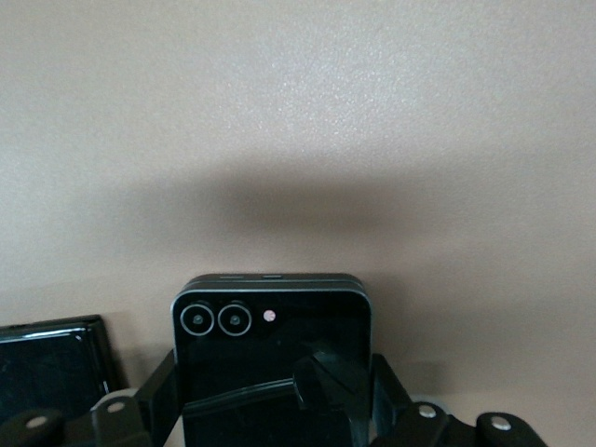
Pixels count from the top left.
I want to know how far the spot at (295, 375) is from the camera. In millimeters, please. about 128 mm
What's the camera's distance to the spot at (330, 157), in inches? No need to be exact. about 5 in
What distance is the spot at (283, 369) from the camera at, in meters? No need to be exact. about 0.13 m
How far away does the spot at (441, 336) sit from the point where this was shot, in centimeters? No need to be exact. about 14 cm
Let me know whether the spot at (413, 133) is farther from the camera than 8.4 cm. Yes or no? yes
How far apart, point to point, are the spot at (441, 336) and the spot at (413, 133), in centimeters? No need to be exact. about 8 cm
